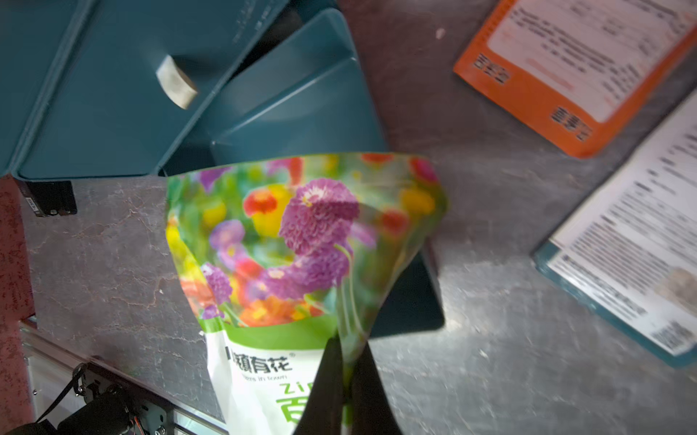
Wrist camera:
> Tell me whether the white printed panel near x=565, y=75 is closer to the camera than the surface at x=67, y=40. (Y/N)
N
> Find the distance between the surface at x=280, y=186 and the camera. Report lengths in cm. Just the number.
8.5
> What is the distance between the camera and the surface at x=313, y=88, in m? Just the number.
0.222
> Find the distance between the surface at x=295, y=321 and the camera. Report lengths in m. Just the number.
0.088
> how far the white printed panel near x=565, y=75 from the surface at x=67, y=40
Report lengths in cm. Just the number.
27.4
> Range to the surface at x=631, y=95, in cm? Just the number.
15.7
